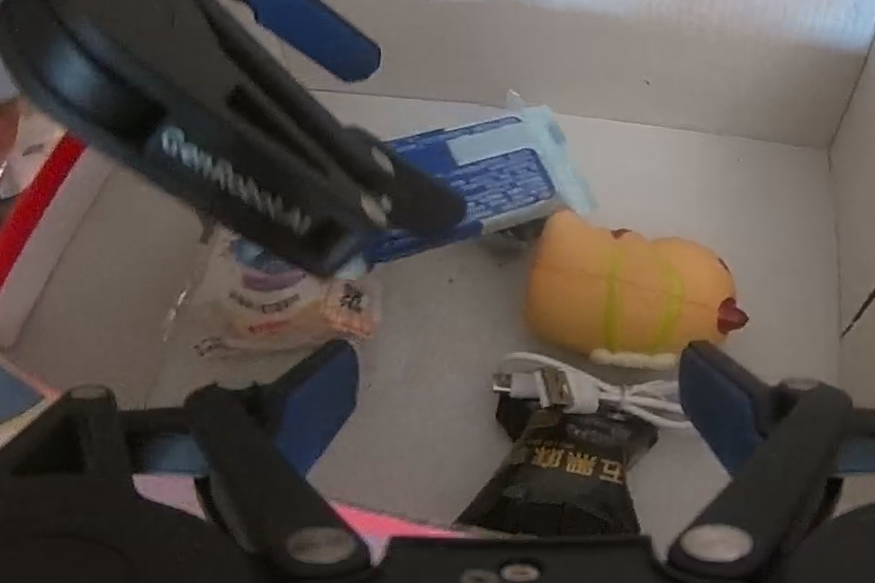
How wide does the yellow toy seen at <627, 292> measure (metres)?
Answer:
Something like 0.044m.
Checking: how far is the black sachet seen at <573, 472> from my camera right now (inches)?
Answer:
I'd estimate 7.0in.
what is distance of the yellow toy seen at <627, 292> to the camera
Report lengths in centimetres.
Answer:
About 21.2cm from the camera.
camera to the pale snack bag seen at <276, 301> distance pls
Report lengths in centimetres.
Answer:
Its depth is about 21.4cm.
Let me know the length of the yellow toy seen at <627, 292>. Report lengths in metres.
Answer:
around 0.076m
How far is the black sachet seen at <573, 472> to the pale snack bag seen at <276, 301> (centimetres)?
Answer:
approx 11.2cm
